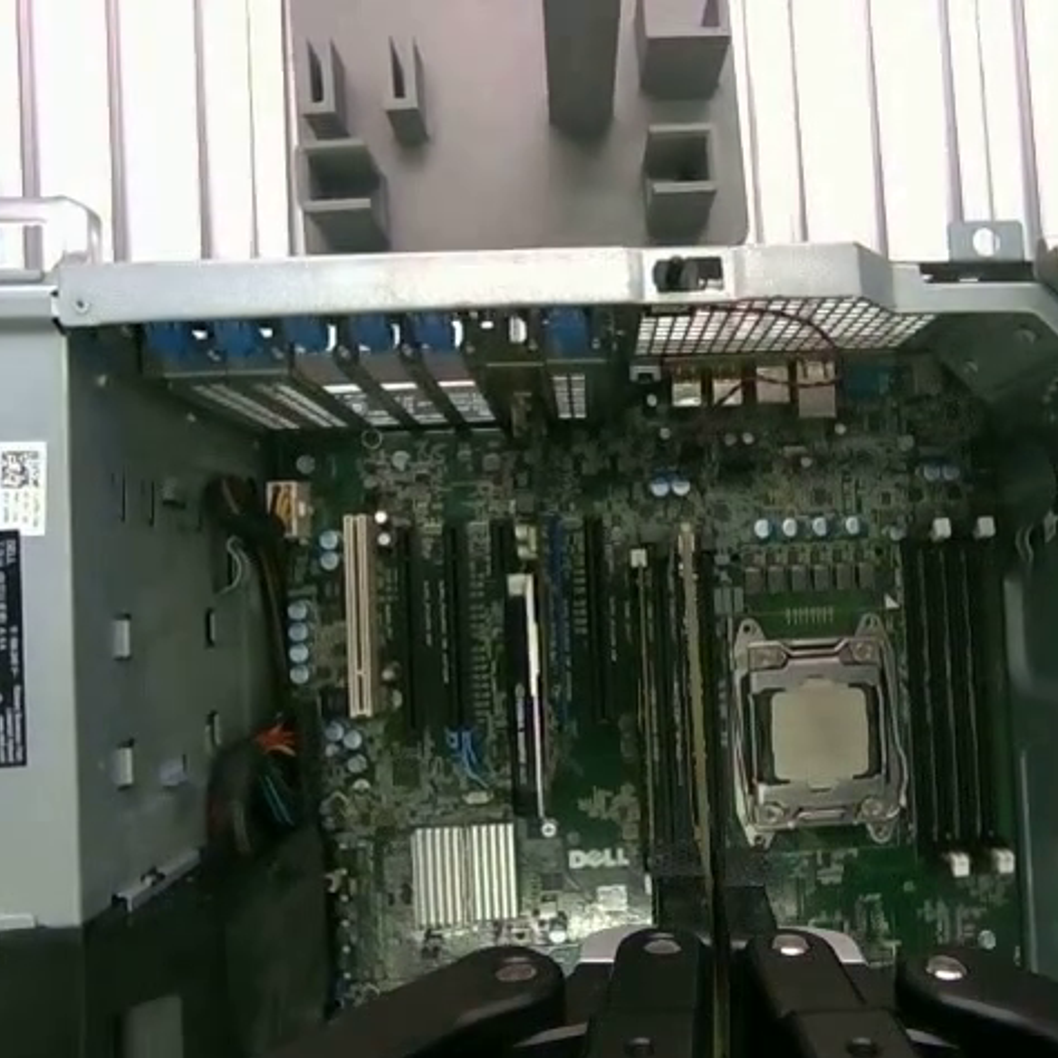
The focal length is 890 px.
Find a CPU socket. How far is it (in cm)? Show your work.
Location: (818, 757)
Edge pixels: (811, 642), (821, 827)
Size in the image = √((821 − 811)² + (827 − 642)²) = 185 px
True size ≈ 8.2 cm
Depth = focal length × true size ÷ size in the image = 890 × 8.2 ÷ 185 = 39.4 cm
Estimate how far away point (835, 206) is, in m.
0.430
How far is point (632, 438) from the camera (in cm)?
39.9
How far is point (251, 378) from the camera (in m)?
0.287
